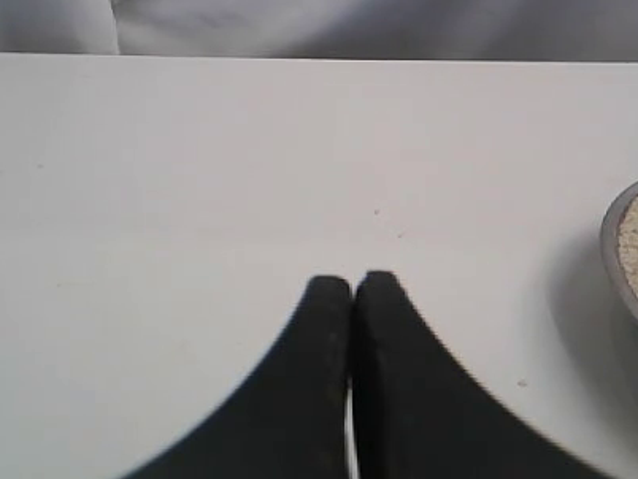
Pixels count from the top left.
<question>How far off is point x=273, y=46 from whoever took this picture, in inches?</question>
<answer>roughly 31.7 inches</answer>
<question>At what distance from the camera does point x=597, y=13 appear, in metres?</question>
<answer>roughly 0.841 metres</answer>
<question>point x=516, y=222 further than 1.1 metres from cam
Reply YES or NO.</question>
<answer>NO</answer>
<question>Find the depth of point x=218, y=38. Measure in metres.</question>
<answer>roughly 0.789 metres</answer>
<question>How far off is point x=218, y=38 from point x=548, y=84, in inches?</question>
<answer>roughly 13.7 inches</answer>
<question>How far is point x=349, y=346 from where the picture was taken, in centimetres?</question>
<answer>roughly 10.1 centimetres</answer>
